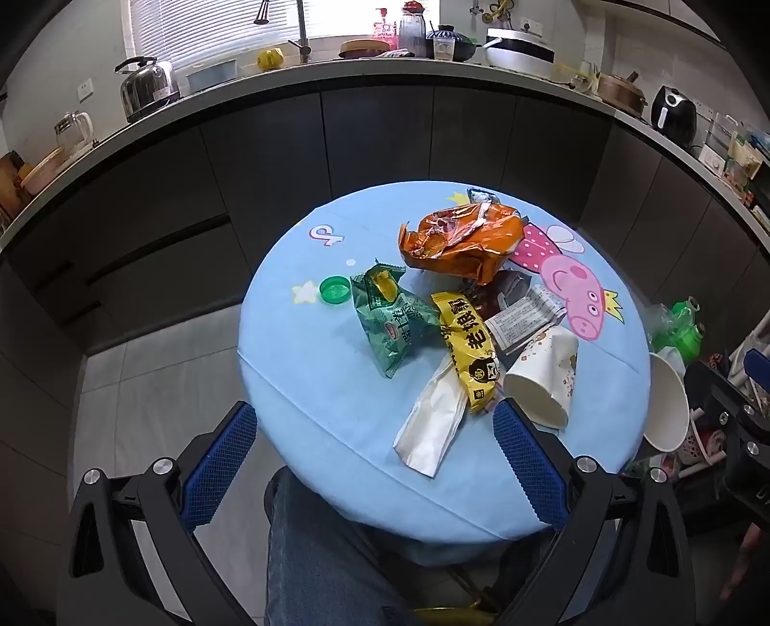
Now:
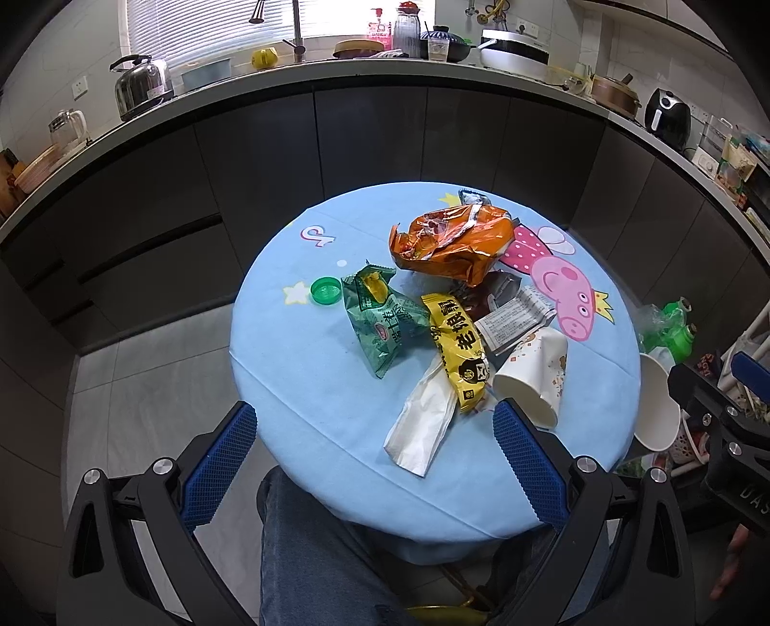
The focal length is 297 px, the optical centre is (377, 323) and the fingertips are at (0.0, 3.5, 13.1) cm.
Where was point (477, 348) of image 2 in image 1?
[487, 347]
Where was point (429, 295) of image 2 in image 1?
[439, 294]
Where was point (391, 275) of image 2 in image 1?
[400, 274]
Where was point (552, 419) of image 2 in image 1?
[562, 419]
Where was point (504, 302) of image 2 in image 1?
[514, 300]
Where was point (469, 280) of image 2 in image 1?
[479, 278]
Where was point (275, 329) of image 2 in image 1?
[284, 329]
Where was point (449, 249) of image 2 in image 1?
[459, 247]
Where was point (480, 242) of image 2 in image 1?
[489, 240]
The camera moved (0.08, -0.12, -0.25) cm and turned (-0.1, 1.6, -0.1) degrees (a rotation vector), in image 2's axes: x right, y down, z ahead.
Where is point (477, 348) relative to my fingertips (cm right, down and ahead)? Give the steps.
In image 1: (487, 347)
Lens distortion: small
Without the rotation = (487, 347) rotated by (0.1, -1.6, 0.1) degrees = (478, 346)
Shift in y = 346 - 348 = -2 px, too small to triangulate
Estimated depth ≈ 25.6 cm
Right of the camera ≈ 9.0 cm
Down from the camera ≈ 2.2 cm
Offset = (right, down, depth) - fingertips = (9.0, 2.2, 25.6) - (0.0, 3.5, 13.1) = (9.0, -1.3, 12.5) cm
Would the fingertips close on that exact spot? no
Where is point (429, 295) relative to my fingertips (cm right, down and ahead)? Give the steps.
In image 1: (439, 294)
Lens distortion: small
Without the rotation = (439, 294) rotated by (0.1, -1.6, 0.1) degrees = (430, 294)
Shift in x = 430 - 429 = 1 px, too small to triangulate
Estimated depth ≈ 28.7 cm
Right of the camera = (x - centre x) · depth / focal length = (429 - 377) · 28.7 / 297 = 5.0 cm
Down from the camera = (y - centre y) · depth / focal length = (295 - 323) · 28.7 / 297 = -2.7 cm
Offset = (right, down, depth) - fingertips = (5.0, -2.7, 28.7) - (0.0, 3.5, 13.1) = (5.0, -6.2, 15.6) cm
Would the fingertips close on that exact spot? no
